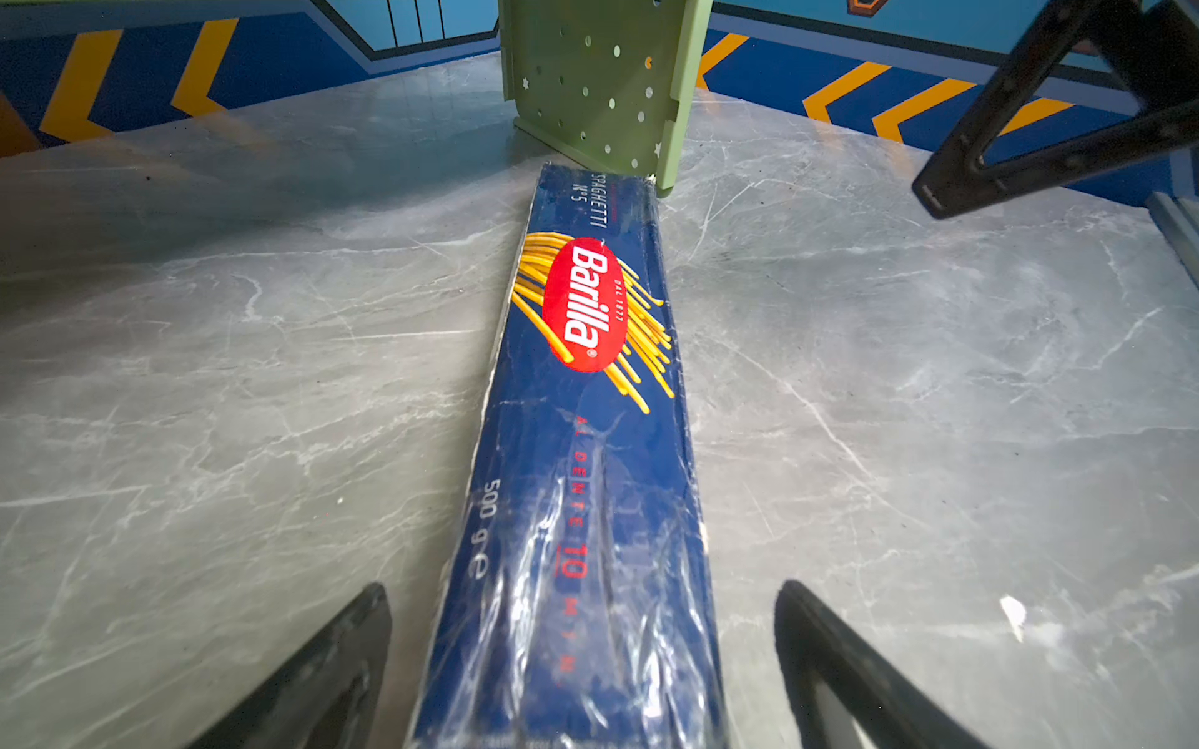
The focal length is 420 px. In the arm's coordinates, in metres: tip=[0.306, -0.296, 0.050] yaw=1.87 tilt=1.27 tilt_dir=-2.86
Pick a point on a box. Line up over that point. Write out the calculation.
Box: at (584, 422)
Spot straight below the gripper: (581, 610)
Error right in the picture ≈ 0.000 m
Error up in the picture ≈ 0.044 m
Picture right, in the arm's axes = (cos(yaw), sin(yaw)) = (cos(1.87), sin(1.87)) = (-0.295, 0.956)
Picture up, in the arm's axes = (-sin(yaw), cos(yaw)) = (-0.956, -0.295)
Move = error right × picture right + error up × picture up = 0.000 × (-0.295, 0.956) + 0.044 × (-0.956, -0.295) = (-0.042, -0.013) m
Target = tip + move = (0.306, -0.296) + (-0.042, -0.013) = (0.264, -0.309) m
Length of the move = √((-0.042)² + (-0.013)²) = 0.044 m
Lined up already (within 0.02 m)? 0.044 ≥ 0.02, so no
